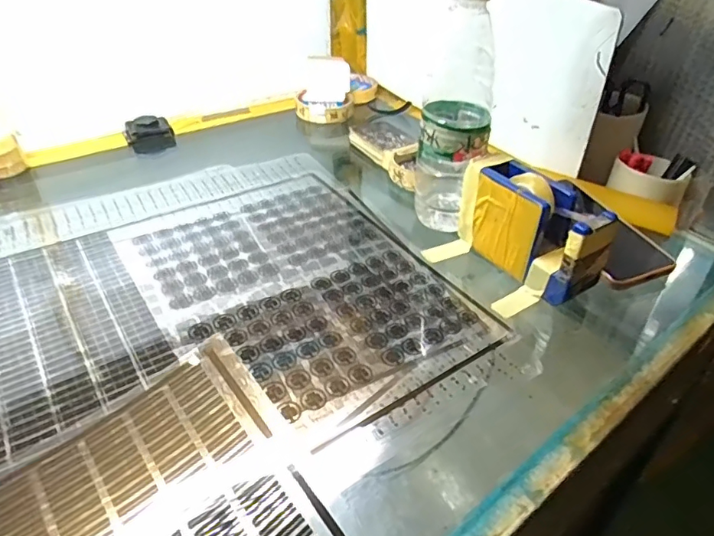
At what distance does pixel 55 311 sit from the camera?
41.8 centimetres

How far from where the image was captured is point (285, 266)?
1.534 ft

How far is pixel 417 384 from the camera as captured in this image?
361 millimetres

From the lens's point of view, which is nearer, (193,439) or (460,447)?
(193,439)

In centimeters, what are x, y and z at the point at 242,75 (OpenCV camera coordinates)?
(-18.7, -31.7, 86.8)

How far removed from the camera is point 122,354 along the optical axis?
0.382 metres

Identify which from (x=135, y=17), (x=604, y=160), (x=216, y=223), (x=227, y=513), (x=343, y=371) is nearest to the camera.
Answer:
(x=227, y=513)

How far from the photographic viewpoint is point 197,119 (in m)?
0.741

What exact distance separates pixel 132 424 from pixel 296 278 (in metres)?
0.180

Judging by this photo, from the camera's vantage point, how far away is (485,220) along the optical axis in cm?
46.2

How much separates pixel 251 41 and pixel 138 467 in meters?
0.720

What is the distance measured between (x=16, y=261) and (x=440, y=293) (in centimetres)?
36.5

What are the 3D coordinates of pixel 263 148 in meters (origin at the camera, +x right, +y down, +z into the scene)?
(-0.141, -0.183, 0.804)

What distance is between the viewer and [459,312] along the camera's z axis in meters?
0.418

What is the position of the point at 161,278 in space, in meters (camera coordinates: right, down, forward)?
(-0.164, 0.009, 0.451)

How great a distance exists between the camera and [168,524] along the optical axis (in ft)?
0.913

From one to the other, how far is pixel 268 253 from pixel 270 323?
0.096m

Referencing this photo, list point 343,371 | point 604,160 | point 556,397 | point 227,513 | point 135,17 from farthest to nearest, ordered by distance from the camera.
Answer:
point 135,17 → point 556,397 → point 604,160 → point 343,371 → point 227,513

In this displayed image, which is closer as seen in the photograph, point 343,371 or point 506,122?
point 343,371

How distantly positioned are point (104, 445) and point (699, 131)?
66.5 cm

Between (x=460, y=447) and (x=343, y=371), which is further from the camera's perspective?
(x=460, y=447)

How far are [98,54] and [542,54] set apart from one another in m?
0.648

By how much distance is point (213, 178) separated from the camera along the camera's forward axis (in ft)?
1.960
